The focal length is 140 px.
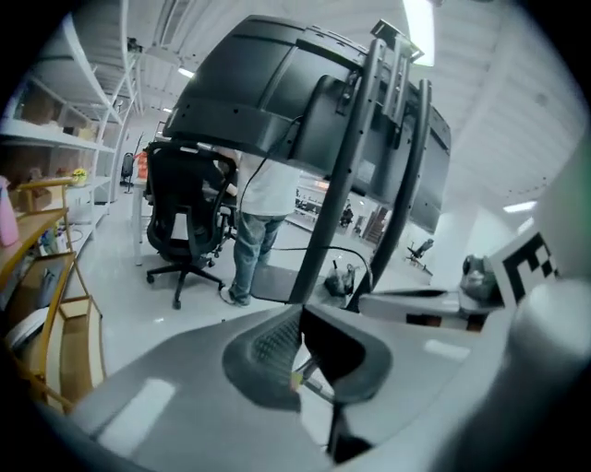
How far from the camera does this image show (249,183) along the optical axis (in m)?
0.709

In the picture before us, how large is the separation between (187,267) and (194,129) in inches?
43.00

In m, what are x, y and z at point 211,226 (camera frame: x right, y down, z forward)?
(-0.577, -0.071, 0.830)

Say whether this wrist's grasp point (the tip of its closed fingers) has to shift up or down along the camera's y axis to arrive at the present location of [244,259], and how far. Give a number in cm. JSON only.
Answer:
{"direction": "down", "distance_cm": 9.4}

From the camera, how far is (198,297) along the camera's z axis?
0.901m

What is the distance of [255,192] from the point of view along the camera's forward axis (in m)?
0.730

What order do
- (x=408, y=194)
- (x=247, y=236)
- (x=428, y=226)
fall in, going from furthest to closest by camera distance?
(x=247, y=236)
(x=428, y=226)
(x=408, y=194)

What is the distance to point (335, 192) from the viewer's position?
276mm

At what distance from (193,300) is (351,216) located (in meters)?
5.040

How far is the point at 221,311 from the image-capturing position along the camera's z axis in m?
0.882

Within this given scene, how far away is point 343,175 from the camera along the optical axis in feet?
0.863

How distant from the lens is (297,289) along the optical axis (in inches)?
13.25

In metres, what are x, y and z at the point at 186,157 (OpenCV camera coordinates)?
(-0.558, -0.401, 0.531)

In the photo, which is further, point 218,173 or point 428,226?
point 218,173

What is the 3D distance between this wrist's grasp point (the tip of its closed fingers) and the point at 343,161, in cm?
26.9

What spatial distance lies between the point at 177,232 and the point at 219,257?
90.4 centimetres

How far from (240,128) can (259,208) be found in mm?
512

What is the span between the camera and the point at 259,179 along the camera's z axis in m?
0.705

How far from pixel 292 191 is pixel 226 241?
60.39 inches

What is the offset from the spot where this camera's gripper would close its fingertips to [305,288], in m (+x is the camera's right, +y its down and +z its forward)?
(0.008, 0.073, 0.221)

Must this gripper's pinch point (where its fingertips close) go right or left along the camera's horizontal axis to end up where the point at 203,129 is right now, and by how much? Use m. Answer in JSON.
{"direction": "left", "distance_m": 0.244}

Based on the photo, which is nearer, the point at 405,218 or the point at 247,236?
the point at 405,218

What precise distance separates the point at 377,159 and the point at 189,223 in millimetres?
960

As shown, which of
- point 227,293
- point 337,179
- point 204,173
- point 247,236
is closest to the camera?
point 337,179

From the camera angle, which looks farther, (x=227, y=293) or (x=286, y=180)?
(x=227, y=293)

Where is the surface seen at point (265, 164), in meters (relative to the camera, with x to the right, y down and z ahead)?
(-0.175, -0.383, 0.676)

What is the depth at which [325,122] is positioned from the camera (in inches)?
11.86
